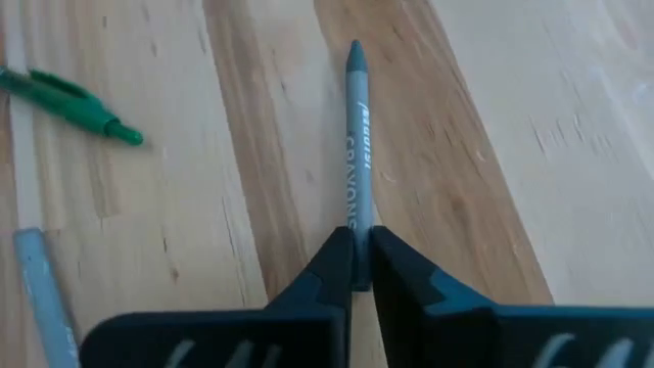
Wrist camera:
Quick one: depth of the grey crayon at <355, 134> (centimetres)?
9.4 cm
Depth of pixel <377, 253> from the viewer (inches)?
3.4 in
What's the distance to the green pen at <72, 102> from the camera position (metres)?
0.107 m
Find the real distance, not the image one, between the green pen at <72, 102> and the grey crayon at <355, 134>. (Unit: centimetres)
9.3 cm
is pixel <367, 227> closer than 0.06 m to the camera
No
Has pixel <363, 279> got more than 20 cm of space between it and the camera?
No
